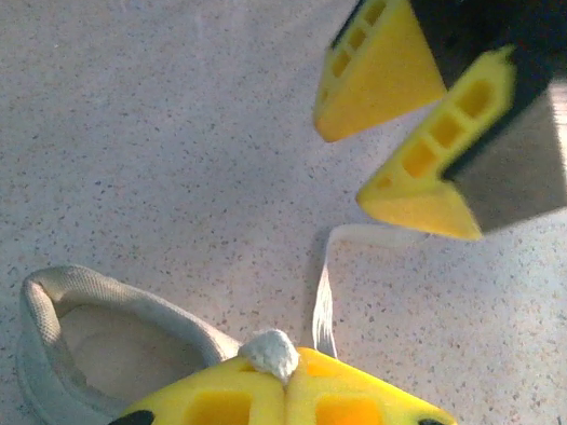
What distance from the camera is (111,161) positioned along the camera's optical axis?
1.067ft

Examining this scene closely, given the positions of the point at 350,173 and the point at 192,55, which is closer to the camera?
the point at 350,173

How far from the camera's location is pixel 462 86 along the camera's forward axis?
0.397 feet

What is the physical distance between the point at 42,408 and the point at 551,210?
0.21 metres

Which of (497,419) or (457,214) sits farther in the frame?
(497,419)

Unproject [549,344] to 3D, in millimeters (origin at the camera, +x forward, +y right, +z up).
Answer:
(293, 187, -93)

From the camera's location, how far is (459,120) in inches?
4.71

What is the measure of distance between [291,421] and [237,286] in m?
0.22

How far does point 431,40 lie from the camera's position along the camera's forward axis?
0.17 m

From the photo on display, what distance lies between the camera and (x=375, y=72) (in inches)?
6.76

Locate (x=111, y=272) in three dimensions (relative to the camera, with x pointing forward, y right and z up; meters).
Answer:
(0.270, -0.111, -0.039)

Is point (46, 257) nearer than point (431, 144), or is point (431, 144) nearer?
point (431, 144)

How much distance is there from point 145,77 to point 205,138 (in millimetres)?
97

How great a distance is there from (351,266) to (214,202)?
113 mm

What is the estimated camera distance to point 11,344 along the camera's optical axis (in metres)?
0.23

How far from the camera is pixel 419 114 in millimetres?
433

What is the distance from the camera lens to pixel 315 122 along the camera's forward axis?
18.2 centimetres
